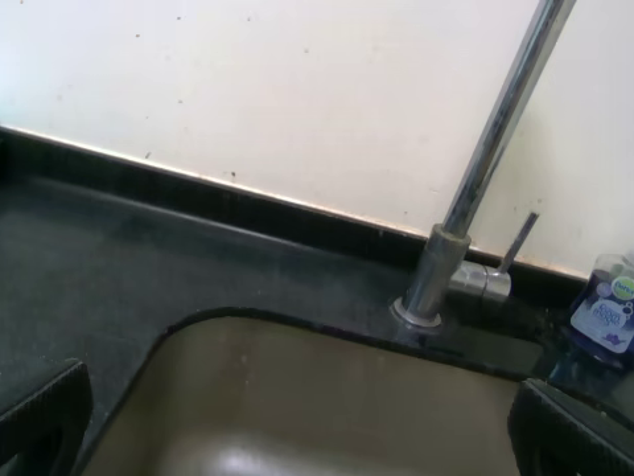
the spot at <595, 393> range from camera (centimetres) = 40
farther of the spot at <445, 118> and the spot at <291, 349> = spot at <445, 118>
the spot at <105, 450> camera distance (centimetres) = 24
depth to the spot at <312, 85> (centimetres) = 44
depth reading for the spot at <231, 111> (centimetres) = 46
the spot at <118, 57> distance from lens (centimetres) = 44
